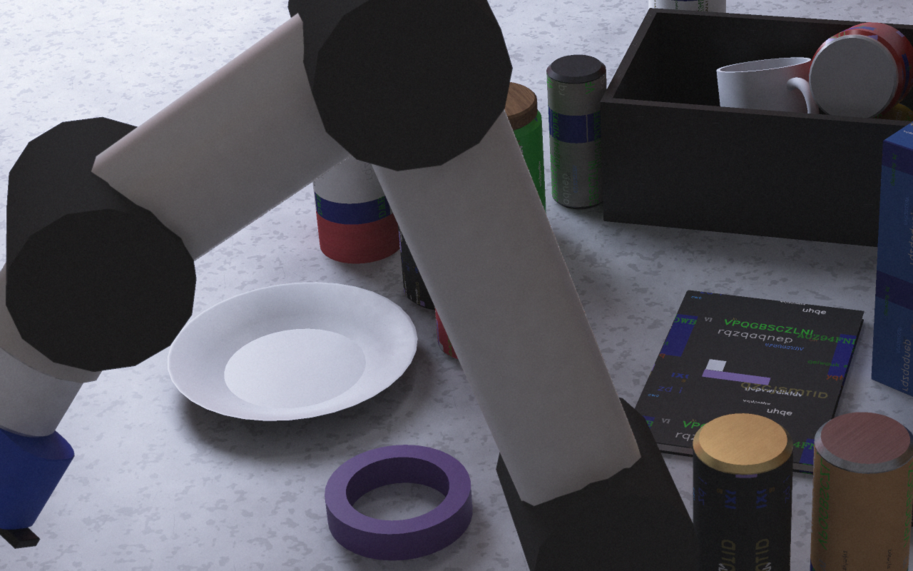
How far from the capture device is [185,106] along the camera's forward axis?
1119mm

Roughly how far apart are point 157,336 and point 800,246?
2.675ft

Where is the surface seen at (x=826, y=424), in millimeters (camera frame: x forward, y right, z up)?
(1386, 246, -92)

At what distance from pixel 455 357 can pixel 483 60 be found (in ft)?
2.16

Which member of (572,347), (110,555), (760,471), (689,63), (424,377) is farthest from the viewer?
(689,63)

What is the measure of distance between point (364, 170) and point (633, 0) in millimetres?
600

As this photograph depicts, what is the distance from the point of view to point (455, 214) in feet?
3.68

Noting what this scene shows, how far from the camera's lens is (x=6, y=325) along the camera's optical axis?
115.6 centimetres

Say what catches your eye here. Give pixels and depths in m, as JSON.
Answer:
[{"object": "jar", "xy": [862, 71], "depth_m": 1.791}]

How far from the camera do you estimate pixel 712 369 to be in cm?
165.0

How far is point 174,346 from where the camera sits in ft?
5.58

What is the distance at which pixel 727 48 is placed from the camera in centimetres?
196.4

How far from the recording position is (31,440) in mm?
1184

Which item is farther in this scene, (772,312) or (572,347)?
(772,312)

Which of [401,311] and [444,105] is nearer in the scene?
[444,105]

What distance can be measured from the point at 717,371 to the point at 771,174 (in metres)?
0.24

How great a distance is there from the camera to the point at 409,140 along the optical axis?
107.3 centimetres

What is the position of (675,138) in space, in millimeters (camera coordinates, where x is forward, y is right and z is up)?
(1812, 190, 128)
